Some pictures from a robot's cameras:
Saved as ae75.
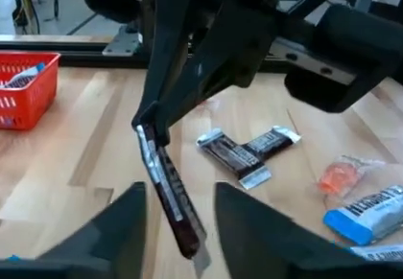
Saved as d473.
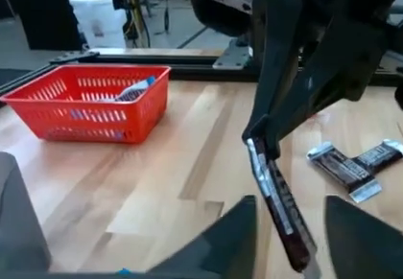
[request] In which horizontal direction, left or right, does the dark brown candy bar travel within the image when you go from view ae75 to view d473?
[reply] right
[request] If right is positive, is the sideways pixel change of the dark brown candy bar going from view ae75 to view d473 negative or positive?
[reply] positive
